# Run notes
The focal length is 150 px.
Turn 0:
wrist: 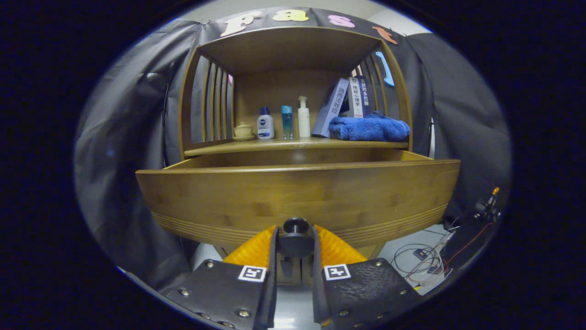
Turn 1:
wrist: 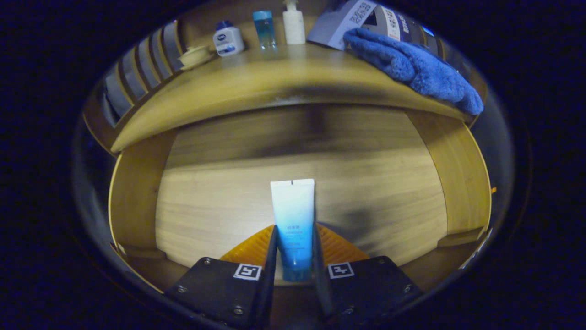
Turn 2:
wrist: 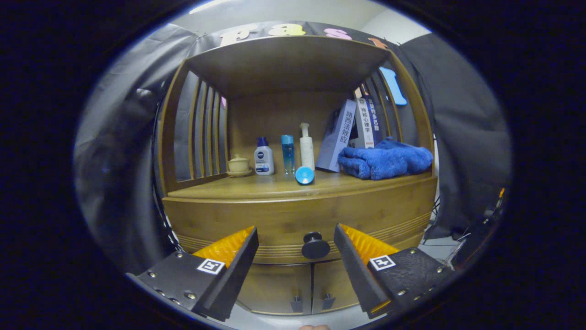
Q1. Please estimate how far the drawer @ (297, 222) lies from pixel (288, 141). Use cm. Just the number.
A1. 34.7

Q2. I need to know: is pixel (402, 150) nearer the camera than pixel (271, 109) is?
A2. yes

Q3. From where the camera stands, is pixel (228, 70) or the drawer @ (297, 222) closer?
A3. drawer @ (297, 222)

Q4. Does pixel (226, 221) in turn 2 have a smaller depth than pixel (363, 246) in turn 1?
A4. no

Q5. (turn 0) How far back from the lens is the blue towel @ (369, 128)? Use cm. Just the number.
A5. 26.9

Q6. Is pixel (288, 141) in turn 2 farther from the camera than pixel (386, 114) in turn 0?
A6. yes

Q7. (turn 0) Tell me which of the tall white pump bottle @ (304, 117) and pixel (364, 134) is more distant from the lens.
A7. tall white pump bottle @ (304, 117)

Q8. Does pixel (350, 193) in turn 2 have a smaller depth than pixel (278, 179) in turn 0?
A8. no

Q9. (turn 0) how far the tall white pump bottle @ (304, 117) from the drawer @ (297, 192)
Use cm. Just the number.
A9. 46.5

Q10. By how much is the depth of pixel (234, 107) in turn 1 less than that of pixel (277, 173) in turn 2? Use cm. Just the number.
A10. 41.1

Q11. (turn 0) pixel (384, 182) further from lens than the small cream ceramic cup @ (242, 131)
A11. no

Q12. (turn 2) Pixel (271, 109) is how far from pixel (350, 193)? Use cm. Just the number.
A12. 50.1

